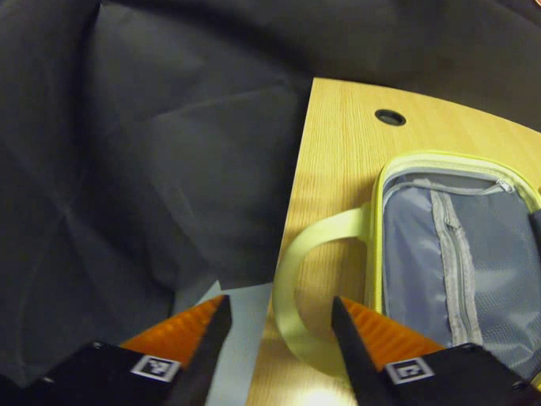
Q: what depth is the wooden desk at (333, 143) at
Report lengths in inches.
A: It's about 14.2 inches away.
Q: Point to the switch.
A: I can't see the switch here.
